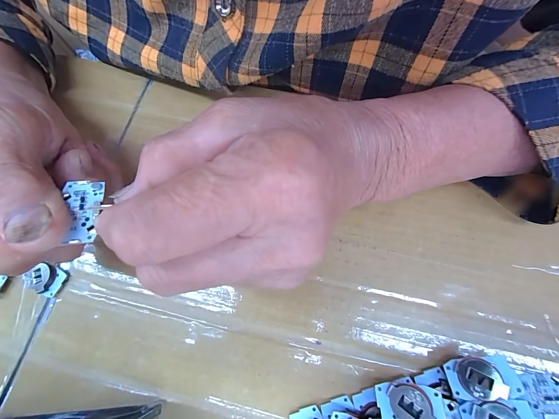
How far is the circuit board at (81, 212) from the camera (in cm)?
11.4
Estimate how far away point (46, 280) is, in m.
0.168
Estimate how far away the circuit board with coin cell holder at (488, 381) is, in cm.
13.1
